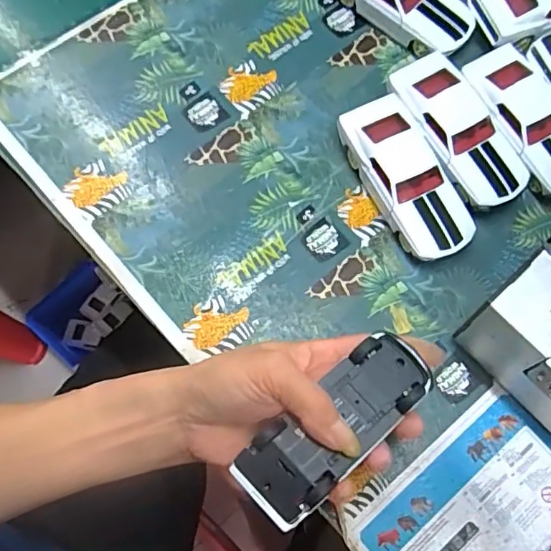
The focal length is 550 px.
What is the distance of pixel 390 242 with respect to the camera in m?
0.415

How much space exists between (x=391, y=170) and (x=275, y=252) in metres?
0.103

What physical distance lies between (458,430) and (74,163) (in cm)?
34.8

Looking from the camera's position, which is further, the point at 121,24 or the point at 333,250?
the point at 121,24

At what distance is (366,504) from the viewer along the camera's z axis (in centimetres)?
34.5

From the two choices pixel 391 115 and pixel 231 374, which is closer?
pixel 231 374

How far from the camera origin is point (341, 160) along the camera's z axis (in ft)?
1.454

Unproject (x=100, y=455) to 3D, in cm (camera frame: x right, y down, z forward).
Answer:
(-10.4, 10.9, 33.1)

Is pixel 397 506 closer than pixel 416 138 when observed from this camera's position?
Yes

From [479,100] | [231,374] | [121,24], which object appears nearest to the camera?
[231,374]

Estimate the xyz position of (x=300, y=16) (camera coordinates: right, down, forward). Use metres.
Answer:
(0.024, -0.215, 0.495)

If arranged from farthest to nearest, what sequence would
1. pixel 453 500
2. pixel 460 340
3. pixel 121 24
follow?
pixel 121 24, pixel 460 340, pixel 453 500

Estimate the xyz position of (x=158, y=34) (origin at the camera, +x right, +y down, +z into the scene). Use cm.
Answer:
(-9.3, -19.4, 49.3)

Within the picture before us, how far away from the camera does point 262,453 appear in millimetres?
305

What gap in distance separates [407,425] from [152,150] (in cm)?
28.7

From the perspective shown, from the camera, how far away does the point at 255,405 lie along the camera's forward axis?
303mm

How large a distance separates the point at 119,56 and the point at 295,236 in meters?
0.213

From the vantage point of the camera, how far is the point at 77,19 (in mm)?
500

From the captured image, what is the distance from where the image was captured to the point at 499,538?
333mm

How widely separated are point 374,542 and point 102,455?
18.1 centimetres

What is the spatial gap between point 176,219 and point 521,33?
12.37 inches

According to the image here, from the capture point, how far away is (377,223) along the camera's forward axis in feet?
1.387

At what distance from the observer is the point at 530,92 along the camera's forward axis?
1.377 ft
